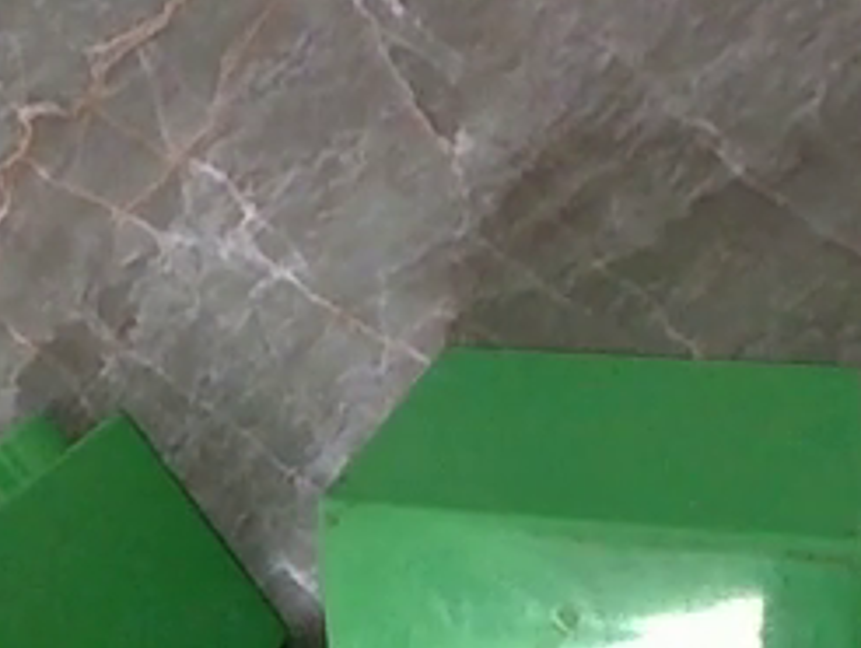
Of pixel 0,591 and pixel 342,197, pixel 342,197 is lower.
